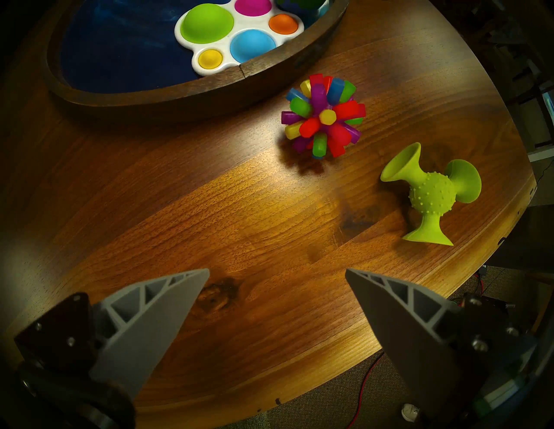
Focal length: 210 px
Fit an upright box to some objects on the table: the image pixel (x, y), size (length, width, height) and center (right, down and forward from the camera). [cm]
colorful spiky ball: [322, 116], [7.2, 6.5, 6.8], [3.7, -8.5, 18.8] cm
green suction cup toy: [434, 194], [10.7, 9.4, 4.5], [16.1, -1.8, 20.8] cm

